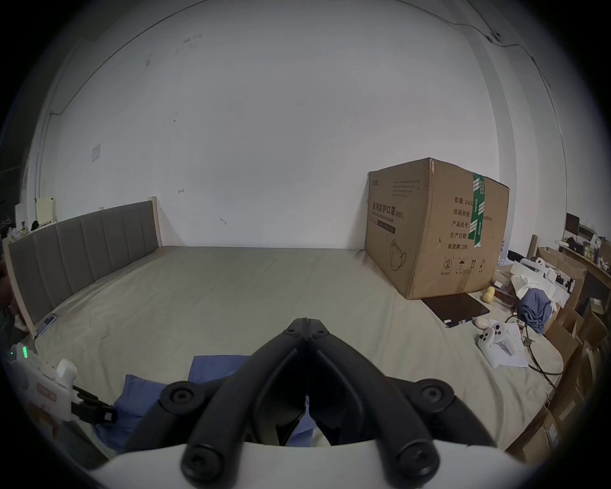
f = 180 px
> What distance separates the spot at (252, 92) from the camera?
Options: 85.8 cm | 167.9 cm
85.8 cm
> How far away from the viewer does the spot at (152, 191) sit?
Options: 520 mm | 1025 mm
1025 mm
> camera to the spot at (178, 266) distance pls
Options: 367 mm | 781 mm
781 mm
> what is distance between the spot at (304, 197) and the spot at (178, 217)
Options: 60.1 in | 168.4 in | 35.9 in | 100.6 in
35.9 in
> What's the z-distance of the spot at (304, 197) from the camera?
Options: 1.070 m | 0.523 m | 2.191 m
1.070 m
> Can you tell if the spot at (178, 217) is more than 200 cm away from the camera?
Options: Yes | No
No
